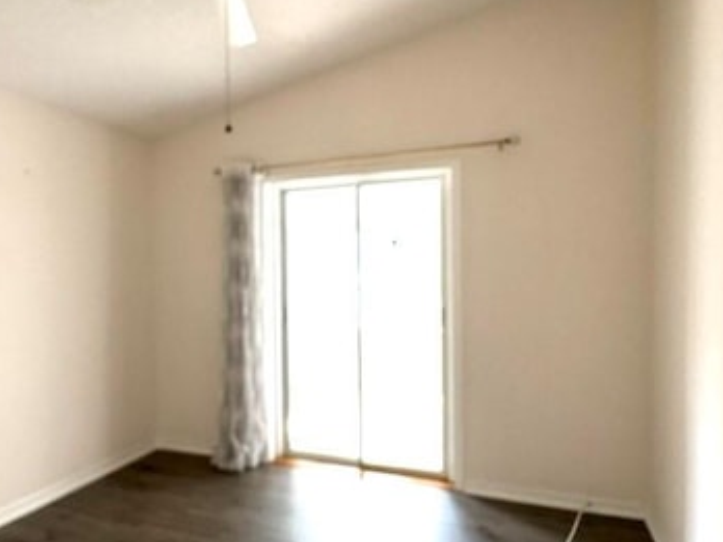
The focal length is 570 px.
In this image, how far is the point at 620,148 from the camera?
3315mm

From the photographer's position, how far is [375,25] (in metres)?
3.34

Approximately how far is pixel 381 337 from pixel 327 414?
734mm

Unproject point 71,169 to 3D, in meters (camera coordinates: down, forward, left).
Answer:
(-0.66, 3.51, 1.90)

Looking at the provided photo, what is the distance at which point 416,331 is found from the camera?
3.88 m

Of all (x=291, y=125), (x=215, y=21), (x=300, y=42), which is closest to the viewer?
(x=215, y=21)

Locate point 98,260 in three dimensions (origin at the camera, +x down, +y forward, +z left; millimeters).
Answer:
(-70, 3739, 1839)

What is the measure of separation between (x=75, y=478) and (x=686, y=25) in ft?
13.4

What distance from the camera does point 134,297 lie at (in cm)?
408

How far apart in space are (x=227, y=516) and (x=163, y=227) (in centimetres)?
221

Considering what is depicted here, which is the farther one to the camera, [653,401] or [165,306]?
[165,306]

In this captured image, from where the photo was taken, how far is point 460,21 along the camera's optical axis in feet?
11.8

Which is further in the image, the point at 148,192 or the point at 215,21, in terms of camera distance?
the point at 148,192

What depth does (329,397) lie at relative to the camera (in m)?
4.17

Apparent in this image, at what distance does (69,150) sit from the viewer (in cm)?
349

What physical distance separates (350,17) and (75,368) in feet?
8.99

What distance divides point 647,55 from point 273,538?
3.24 m

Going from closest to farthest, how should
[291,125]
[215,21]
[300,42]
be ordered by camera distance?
[215,21]
[300,42]
[291,125]

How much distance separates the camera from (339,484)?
368 cm

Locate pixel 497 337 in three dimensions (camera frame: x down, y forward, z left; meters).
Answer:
(0.41, 3.54, -0.79)

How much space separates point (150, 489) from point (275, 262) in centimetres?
177

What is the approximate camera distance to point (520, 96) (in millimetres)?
3486

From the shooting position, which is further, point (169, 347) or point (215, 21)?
point (169, 347)
